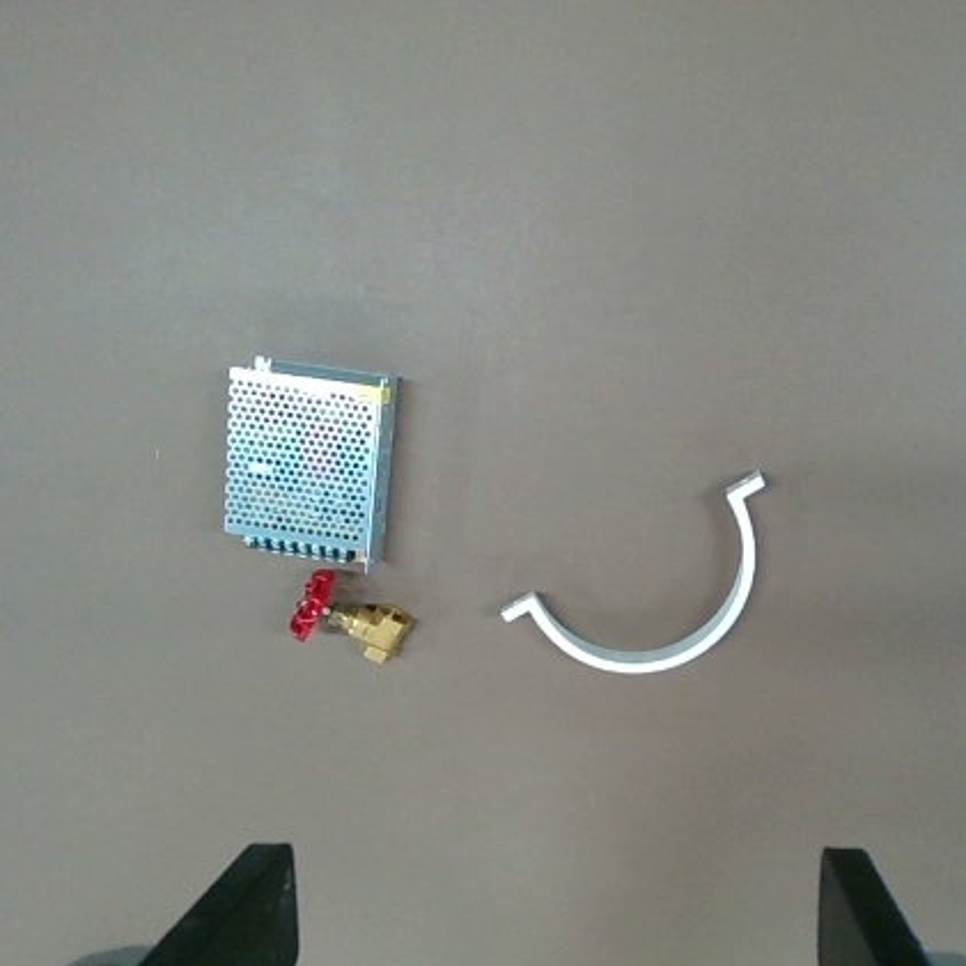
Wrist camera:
Any idea how wide the perforated metal box is? Give it in cm. Number only.

10.5

what is distance of the perforated metal box to the camera
Give it in cm. Number only.

58.0

Estimate depth: the white curved clip at pixel (689,648). Give it in cm. Number only.

61.0

